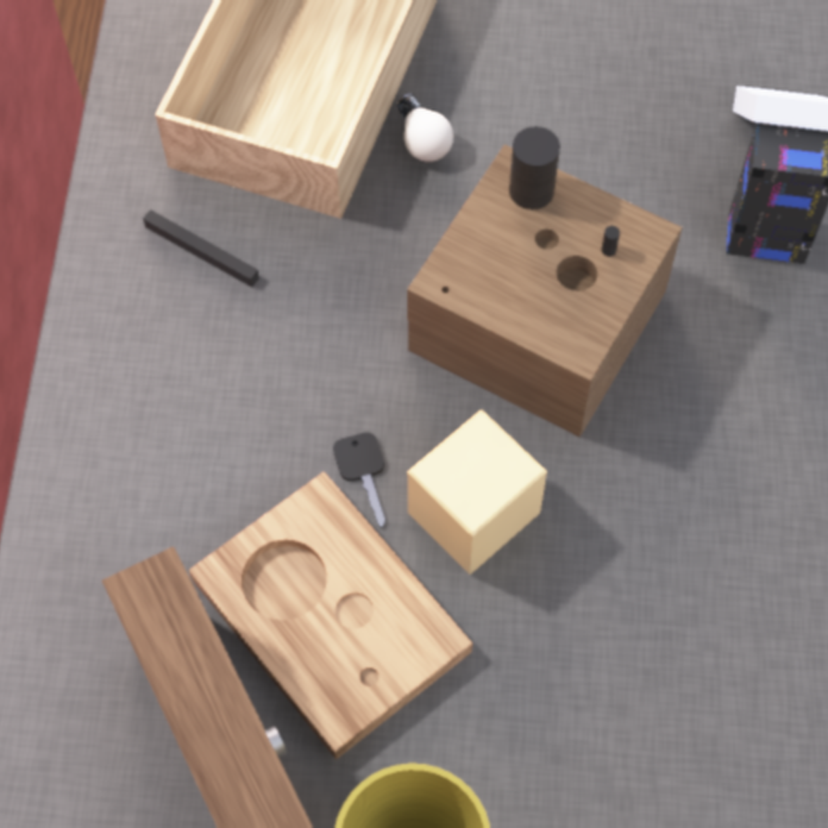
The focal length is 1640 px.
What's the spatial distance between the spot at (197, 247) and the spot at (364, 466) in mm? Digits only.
182
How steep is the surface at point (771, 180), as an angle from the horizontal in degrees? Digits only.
90
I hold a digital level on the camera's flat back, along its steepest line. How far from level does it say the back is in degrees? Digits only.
26
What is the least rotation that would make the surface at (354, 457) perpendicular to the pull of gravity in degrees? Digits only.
0
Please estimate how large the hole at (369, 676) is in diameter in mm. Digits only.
11
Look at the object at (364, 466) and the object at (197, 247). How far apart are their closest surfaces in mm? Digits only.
121
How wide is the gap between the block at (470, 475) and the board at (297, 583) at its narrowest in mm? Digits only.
25
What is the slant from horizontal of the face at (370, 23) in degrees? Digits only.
0
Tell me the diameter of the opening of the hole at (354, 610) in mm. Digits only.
21
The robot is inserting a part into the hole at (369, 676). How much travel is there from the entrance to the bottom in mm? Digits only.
4
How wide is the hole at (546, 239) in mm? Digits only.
14
